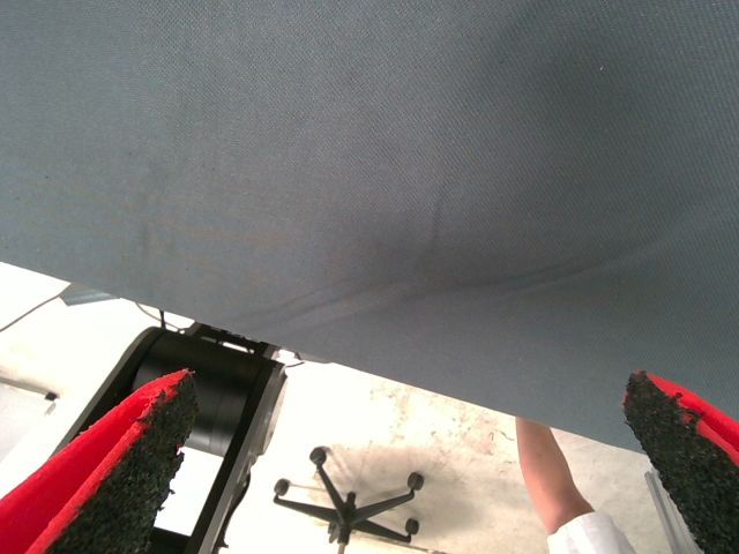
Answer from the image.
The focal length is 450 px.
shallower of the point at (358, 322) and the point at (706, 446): point at (706, 446)
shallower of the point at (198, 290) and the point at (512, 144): point at (512, 144)
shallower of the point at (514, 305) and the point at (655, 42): point at (655, 42)
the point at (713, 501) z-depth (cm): 7.2
